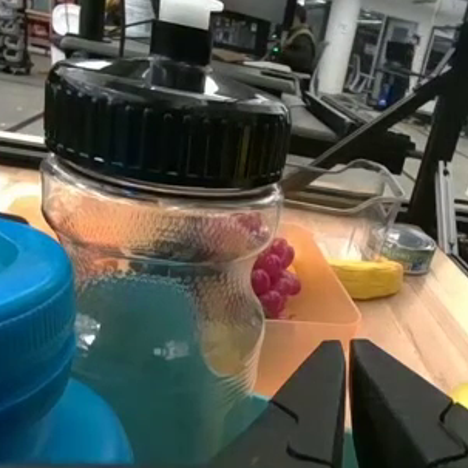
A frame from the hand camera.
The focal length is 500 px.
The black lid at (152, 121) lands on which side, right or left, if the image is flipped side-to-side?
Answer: Right
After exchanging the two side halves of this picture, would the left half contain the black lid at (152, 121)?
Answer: No
